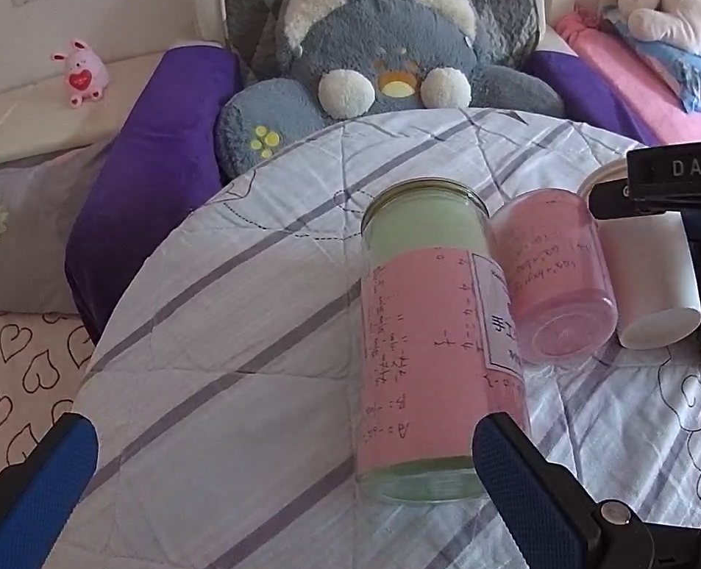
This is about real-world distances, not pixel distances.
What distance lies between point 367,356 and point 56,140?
3.140ft

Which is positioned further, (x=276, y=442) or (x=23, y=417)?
(x=23, y=417)

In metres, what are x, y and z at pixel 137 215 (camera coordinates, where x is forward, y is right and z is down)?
(0.495, -0.252, -0.084)

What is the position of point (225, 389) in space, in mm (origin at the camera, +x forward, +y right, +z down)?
(206, -59, 50)

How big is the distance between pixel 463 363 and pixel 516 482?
62 mm

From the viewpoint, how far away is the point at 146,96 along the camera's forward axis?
0.664m

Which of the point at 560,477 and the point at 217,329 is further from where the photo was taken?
the point at 217,329

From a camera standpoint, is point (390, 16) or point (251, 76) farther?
point (251, 76)

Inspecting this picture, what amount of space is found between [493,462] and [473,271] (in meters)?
0.089

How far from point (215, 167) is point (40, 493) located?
2.133ft

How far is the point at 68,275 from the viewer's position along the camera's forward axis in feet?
1.579

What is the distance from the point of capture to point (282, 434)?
7.63 inches

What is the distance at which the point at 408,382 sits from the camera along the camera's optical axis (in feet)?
0.495

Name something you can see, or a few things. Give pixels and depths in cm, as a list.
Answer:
- tall green-and-pink jar (431, 346): 15.5 cm

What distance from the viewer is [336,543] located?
164mm

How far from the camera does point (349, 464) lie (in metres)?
0.187

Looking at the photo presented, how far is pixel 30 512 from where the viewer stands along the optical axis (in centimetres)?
6.3

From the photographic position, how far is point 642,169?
0.477 ft
